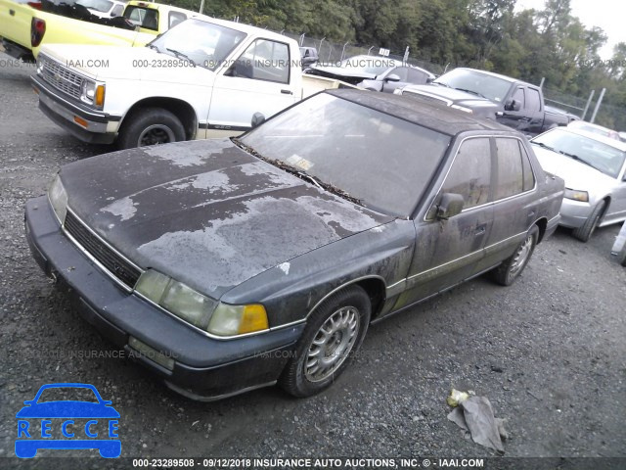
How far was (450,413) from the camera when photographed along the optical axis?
3.28m

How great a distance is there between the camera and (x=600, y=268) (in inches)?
272

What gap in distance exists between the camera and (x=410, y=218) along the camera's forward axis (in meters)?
3.29

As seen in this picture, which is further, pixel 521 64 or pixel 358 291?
pixel 521 64

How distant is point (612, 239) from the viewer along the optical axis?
851 cm

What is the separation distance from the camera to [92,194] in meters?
2.98

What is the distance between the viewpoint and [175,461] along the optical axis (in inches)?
96.3

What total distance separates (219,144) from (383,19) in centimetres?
4655

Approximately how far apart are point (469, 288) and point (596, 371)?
137cm

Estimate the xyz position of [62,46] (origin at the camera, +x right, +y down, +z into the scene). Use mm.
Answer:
(-2947, -2212, 5949)

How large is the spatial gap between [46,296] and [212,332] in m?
1.62

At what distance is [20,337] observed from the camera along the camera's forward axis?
2947 mm

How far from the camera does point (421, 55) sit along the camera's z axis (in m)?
53.8

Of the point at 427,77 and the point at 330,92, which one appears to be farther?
the point at 427,77

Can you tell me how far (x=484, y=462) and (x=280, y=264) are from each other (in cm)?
171

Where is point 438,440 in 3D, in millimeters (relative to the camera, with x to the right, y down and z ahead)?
(752, 1226, 3031)

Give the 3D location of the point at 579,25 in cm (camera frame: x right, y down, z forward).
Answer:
(3746, -2935, 7119)

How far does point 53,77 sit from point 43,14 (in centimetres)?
288

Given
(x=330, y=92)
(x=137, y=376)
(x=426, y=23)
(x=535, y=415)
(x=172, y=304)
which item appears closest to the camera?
(x=172, y=304)

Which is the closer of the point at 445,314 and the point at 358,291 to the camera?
the point at 358,291

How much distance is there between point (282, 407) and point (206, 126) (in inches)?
164

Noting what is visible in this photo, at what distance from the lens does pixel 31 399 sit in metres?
2.57

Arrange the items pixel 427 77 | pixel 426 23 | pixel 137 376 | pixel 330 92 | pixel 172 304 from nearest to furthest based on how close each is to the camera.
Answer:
1. pixel 172 304
2. pixel 137 376
3. pixel 330 92
4. pixel 427 77
5. pixel 426 23
